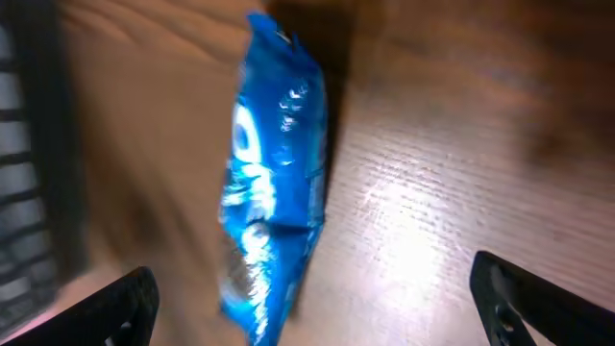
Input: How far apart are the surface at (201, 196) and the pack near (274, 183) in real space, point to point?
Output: 10.4 cm
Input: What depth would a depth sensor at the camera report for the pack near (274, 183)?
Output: 14.9 cm
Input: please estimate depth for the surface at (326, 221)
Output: 17.9 cm
